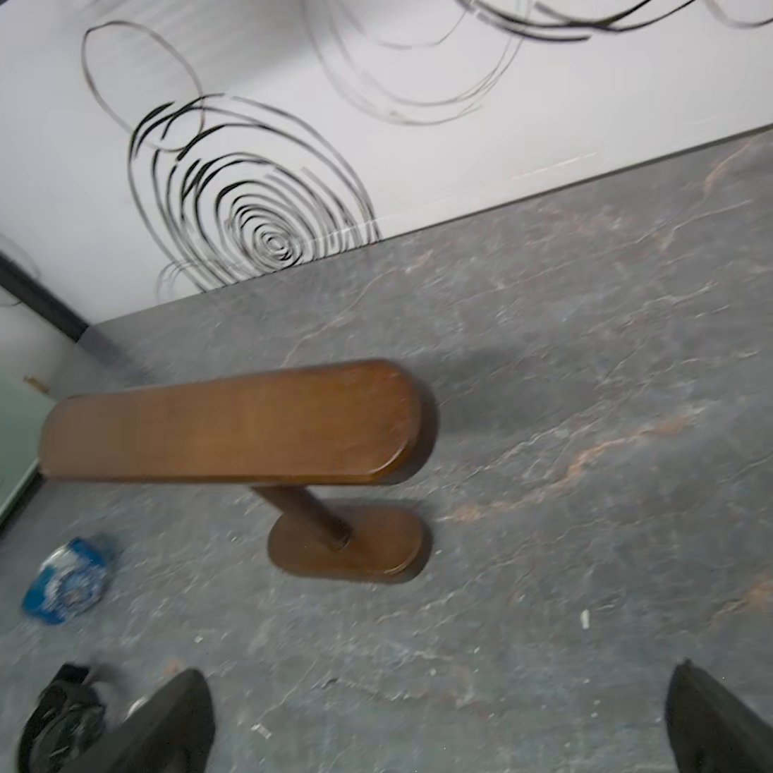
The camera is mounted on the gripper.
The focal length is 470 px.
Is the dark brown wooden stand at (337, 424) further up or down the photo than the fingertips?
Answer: up
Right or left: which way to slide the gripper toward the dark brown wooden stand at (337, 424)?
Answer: left
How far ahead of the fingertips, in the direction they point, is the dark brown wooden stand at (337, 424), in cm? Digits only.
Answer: 10.2
